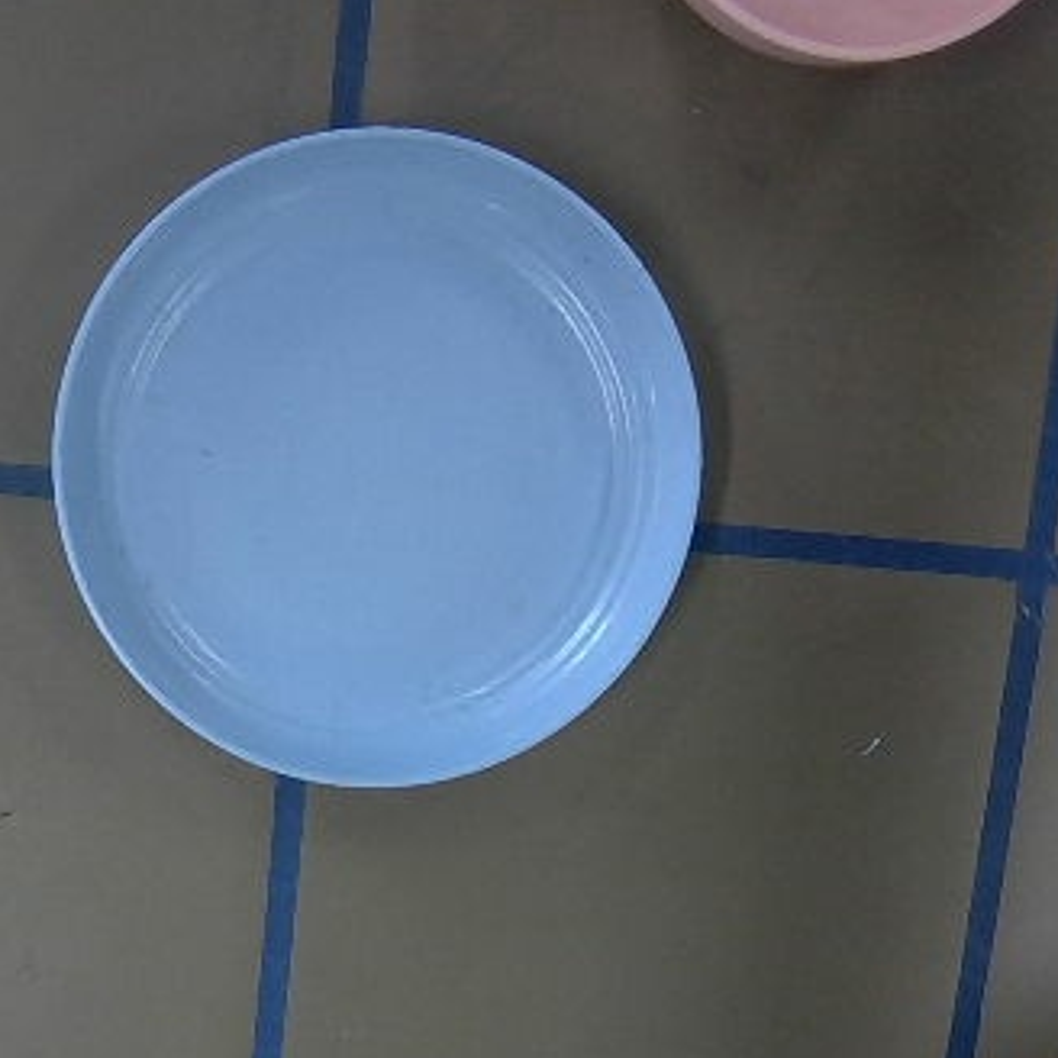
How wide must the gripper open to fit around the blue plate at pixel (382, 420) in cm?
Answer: 20.2
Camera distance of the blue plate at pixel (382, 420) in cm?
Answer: 48.2
